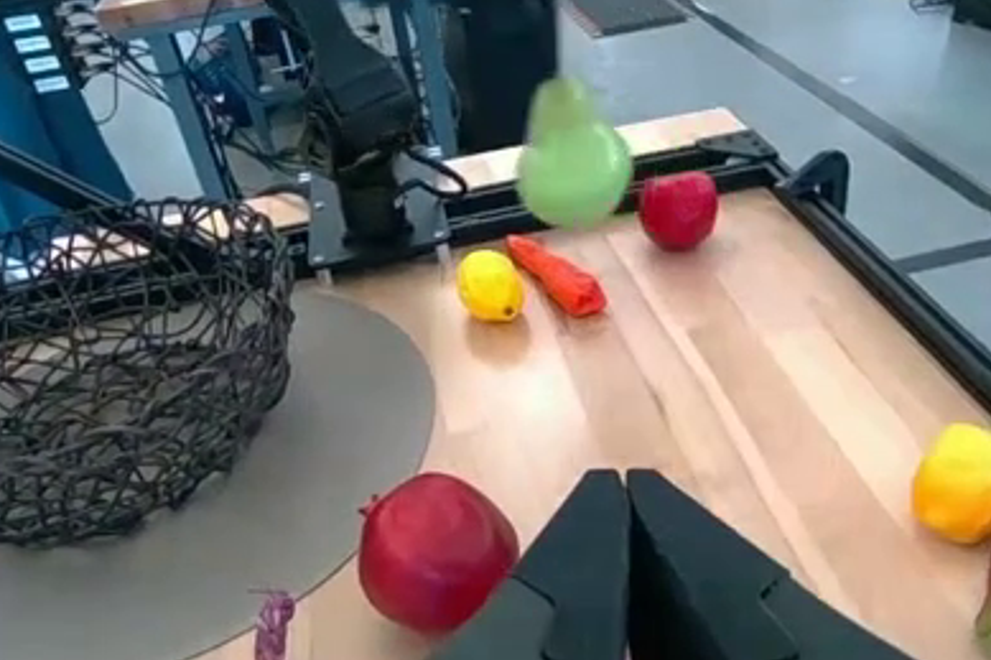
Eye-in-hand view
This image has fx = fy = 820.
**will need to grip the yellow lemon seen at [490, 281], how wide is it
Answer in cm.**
4.8

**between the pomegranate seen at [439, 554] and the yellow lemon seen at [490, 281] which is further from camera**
yellow lemon

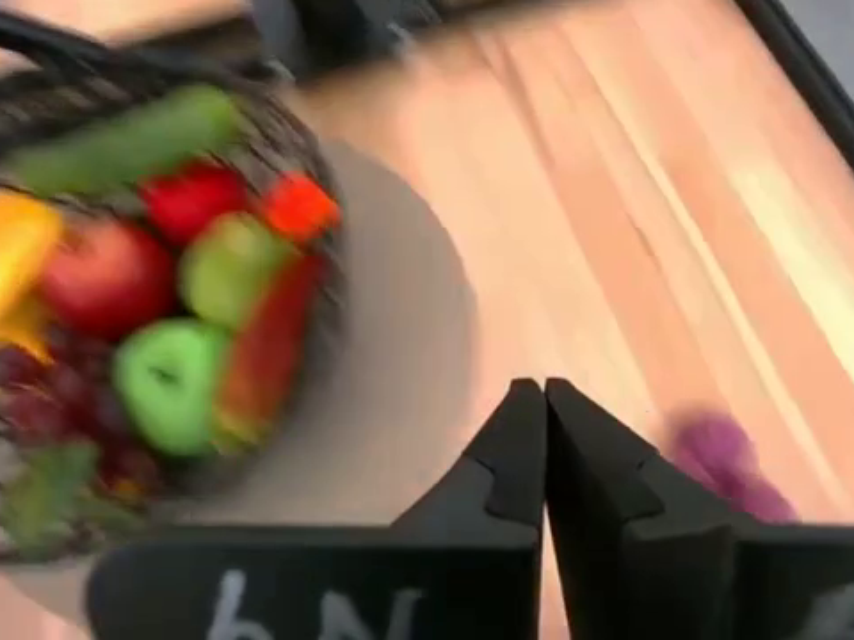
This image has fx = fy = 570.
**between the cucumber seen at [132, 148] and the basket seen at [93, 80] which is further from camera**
basket

